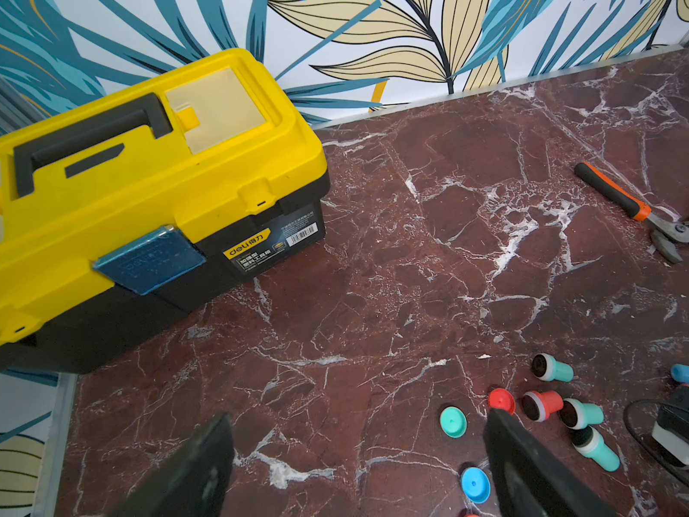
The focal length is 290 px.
1. Pixel (322, 467) nearer to the lens than pixel (107, 221)?
no
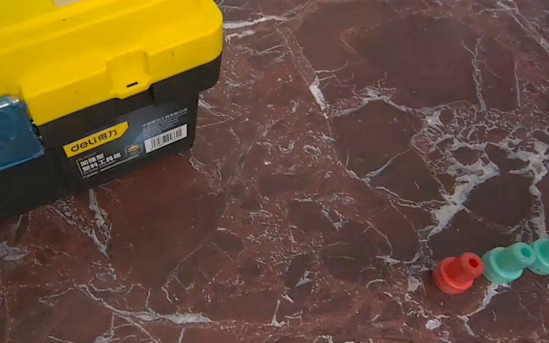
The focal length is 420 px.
2. Pixel (474, 271) nearer to the lens than pixel (396, 125)?
yes
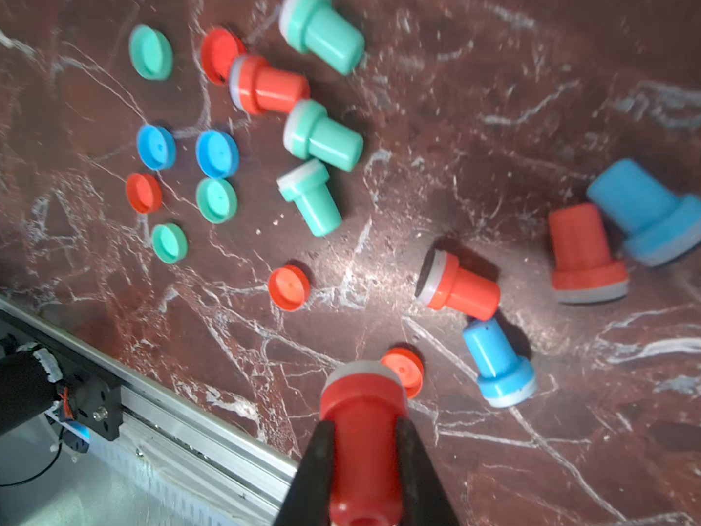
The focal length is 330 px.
3. Pixel (408, 501) nearer to the lens than pixel (382, 417)?
yes
